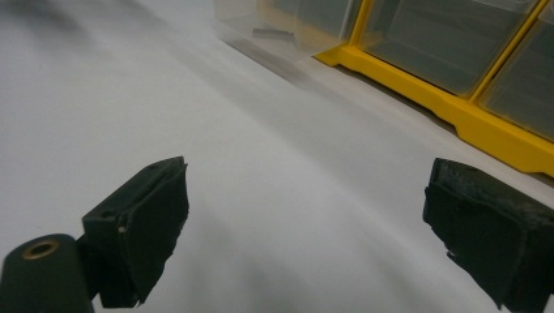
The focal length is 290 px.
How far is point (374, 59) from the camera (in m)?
0.268
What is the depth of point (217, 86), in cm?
24.3
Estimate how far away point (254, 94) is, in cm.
24.2
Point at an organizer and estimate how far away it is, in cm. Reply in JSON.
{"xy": [457, 58], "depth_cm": 22.5}
